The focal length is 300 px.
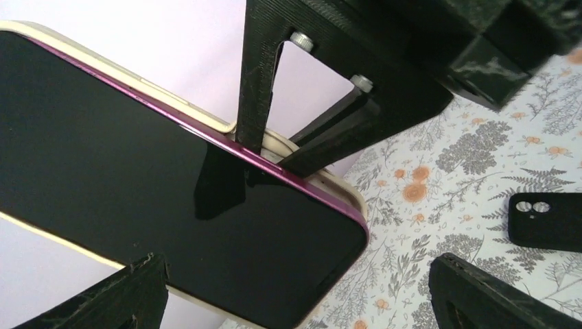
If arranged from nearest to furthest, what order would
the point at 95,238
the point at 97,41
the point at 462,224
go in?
the point at 95,238
the point at 97,41
the point at 462,224

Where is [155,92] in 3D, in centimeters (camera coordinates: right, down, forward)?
(-4.7, -2.4, 10.1)

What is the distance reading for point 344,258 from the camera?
121 mm

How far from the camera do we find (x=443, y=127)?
1.844 feet

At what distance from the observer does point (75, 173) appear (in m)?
0.11

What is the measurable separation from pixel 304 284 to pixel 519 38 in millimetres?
112

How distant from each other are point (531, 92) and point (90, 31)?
67.3 centimetres

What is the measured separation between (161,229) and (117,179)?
0.03 metres

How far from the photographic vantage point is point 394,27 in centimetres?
7.4

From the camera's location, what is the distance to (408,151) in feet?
1.88

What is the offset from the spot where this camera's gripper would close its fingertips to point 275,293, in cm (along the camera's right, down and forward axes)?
(-0.9, 2.3, 3.6)

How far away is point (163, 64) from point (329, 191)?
37.2 cm

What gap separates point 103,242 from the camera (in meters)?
0.12

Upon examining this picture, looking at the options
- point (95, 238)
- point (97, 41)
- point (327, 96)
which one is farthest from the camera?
point (327, 96)

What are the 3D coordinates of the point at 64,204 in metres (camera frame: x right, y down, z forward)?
(-0.090, 0.016, 0.116)

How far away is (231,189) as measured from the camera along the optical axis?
0.361ft

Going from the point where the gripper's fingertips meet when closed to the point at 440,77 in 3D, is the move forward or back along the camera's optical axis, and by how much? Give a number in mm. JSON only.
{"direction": "back", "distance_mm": 22}

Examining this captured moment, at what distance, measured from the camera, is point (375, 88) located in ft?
0.28

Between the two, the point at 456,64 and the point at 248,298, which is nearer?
the point at 456,64

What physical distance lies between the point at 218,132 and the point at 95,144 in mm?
44

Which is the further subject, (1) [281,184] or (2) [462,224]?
(2) [462,224]

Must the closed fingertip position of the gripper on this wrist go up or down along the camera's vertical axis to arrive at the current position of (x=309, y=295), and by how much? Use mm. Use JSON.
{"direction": "down", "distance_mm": 24}

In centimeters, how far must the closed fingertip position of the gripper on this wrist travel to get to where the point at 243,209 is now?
3.2

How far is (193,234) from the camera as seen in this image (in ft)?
0.39

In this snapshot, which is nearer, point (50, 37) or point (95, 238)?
point (50, 37)

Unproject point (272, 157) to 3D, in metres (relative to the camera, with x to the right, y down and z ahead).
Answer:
(-0.008, -0.002, 0.112)

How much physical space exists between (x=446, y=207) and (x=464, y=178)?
0.192ft
